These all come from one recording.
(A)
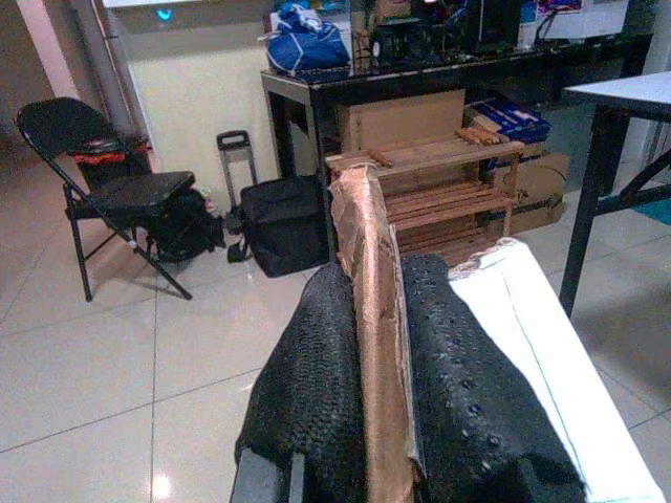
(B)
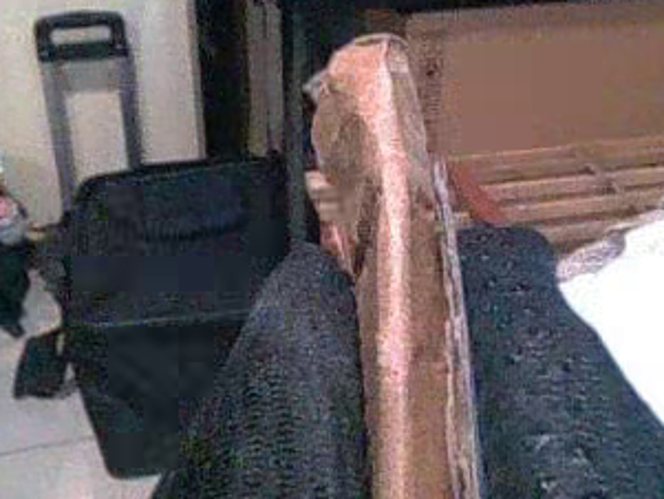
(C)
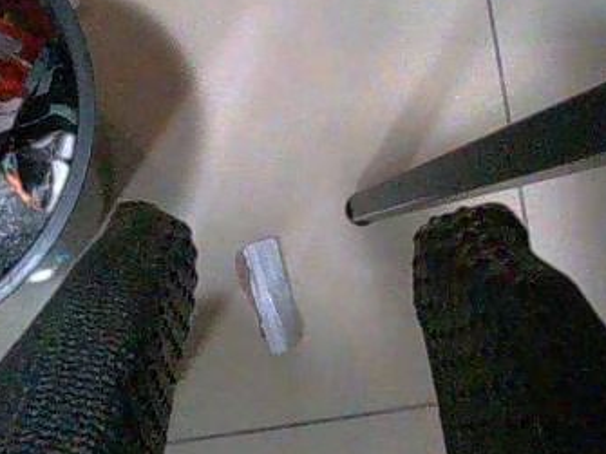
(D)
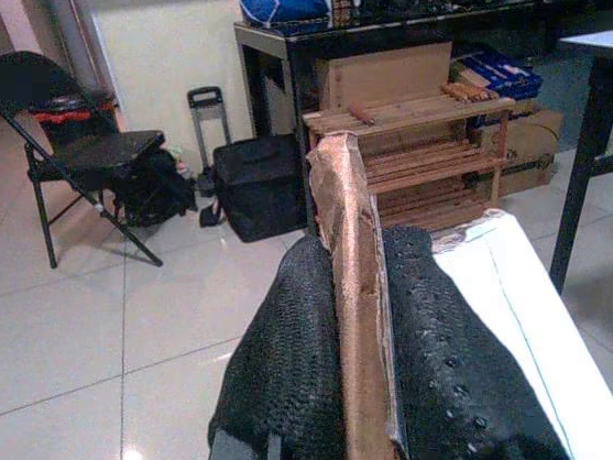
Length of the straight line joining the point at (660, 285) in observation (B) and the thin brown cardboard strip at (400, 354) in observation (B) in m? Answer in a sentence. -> Measured point to point, the point at (660, 285) in observation (B) and the thin brown cardboard strip at (400, 354) in observation (B) are 0.076 meters apart.
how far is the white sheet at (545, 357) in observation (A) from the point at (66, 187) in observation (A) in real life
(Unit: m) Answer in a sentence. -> A straight line from the point at (66, 187) in observation (A) to the white sheet at (545, 357) in observation (A) would be 1.559 meters long.
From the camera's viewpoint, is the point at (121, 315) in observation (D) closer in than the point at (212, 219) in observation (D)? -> Yes.
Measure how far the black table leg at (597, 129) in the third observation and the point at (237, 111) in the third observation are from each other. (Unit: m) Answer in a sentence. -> A string stretched from the black table leg at (597, 129) in the third observation to the point at (237, 111) in the third observation would measure 0.418 meters.
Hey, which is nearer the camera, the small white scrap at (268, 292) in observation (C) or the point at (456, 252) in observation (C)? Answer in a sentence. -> Weighing the small white scrap at (268, 292) in observation (C) against the point at (456, 252) in observation (C) for camera distance, the nearer is the point at (456, 252) in observation (C).
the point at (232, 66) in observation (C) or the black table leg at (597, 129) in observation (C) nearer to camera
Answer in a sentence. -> Between the point at (232, 66) in observation (C) and the black table leg at (597, 129) in observation (C), the one more in the foreground is the black table leg at (597, 129) in observation (C).
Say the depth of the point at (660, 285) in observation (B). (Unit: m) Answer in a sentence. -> The distance between the lens and the point at (660, 285) in observation (B) is 0.132 meters.
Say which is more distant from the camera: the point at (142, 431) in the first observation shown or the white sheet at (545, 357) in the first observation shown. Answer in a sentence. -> From the camera's viewpoint, the farther of the point at (142, 431) in the first observation shown and the white sheet at (545, 357) in the first observation shown is the point at (142, 431) in the first observation shown.
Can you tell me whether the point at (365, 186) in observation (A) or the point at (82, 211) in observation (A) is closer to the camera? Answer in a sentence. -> Depth-wise, of the point at (365, 186) in observation (A) and the point at (82, 211) in observation (A), the nearer is the point at (365, 186) in observation (A).
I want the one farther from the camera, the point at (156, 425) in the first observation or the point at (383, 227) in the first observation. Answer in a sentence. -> Of the point at (156, 425) in the first observation and the point at (383, 227) in the first observation, the one with the larger depth is the point at (156, 425) in the first observation.
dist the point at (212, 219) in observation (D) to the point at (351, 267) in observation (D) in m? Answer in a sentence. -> A straight line from the point at (212, 219) in observation (D) to the point at (351, 267) in observation (D) would be 1.706 meters long.
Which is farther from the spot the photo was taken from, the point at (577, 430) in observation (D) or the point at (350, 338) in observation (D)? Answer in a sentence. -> Comparing how far the point at (577, 430) in observation (D) and the point at (350, 338) in observation (D) are from the camera, the farther is the point at (577, 430) in observation (D).
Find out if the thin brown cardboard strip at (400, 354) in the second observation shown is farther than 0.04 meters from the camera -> Yes.
